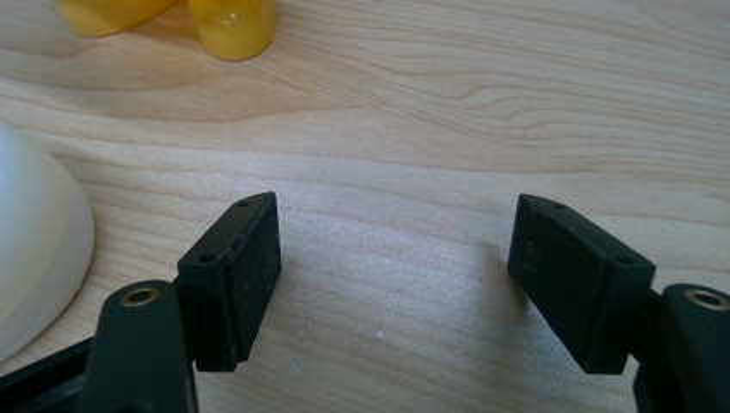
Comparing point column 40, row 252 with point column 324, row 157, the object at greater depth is point column 324, row 157.
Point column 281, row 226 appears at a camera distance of 111 millimetres.
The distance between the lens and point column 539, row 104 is 137 millimetres.
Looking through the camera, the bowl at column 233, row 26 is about 138 millimetres away.
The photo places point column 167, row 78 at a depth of 140 millimetres.
